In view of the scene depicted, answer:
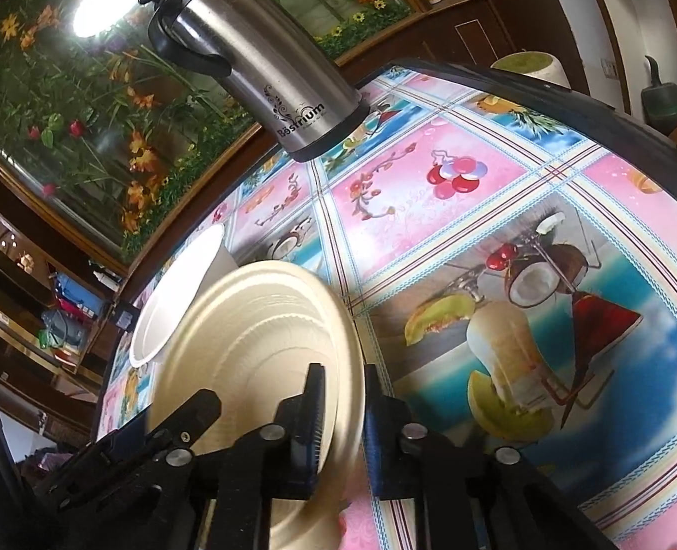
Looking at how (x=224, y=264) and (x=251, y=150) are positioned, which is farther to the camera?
(x=251, y=150)

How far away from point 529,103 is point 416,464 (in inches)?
9.42

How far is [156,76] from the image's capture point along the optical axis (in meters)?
0.85

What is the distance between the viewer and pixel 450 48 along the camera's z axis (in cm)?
90.3

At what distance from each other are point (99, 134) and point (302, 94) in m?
1.22

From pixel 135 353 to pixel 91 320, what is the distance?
1.87 meters

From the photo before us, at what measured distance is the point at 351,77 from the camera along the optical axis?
0.96m

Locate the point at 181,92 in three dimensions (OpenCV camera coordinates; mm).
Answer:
(-610, -724, 933)

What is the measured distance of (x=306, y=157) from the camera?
36.0cm

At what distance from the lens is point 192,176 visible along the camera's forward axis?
3.761 feet

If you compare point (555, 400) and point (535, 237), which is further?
point (535, 237)

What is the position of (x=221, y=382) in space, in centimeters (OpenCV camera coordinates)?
(-7.4, 6.7, 17.5)

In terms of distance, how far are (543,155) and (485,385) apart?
136mm

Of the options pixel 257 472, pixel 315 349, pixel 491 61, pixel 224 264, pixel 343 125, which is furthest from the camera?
pixel 491 61

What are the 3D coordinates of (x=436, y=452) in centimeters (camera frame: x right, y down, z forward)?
(2.5, 4.5, 6.7)

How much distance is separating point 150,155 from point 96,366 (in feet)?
5.27

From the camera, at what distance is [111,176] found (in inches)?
41.31

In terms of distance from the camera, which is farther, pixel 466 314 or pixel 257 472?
pixel 466 314

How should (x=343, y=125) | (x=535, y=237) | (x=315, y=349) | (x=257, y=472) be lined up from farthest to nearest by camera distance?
(x=343, y=125), (x=315, y=349), (x=535, y=237), (x=257, y=472)

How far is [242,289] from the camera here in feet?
0.53

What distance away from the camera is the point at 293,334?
16.8 cm

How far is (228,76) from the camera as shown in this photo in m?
0.28

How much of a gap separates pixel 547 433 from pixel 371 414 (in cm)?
6.4
